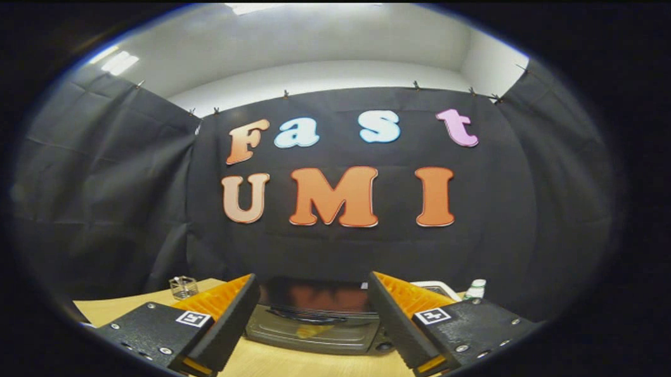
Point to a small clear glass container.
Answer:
[184, 287]

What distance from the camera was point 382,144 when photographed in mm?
741

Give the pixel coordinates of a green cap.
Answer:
(475, 289)

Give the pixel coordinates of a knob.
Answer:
[384,346]

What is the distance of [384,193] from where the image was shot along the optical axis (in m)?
0.713

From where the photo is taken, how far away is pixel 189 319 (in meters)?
0.059

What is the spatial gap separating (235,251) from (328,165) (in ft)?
1.724

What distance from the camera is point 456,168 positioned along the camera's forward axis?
2.183 feet

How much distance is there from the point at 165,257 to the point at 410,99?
1345 mm

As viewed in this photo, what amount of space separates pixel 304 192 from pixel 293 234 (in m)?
0.155

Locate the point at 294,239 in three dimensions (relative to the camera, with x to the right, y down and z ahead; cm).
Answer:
(-15.0, 18.7, 75.8)

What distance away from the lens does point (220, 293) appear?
0.310 feet

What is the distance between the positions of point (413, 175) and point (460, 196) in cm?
20.6

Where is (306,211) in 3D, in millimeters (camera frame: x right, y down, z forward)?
(-105, 88, 762)

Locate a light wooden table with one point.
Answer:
[295, 368]

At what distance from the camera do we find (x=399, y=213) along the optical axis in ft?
2.269

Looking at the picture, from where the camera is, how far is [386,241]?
687mm

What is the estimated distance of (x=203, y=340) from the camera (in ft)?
0.172

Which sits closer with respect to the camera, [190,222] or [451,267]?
[451,267]

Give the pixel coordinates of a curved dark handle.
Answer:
(309, 315)
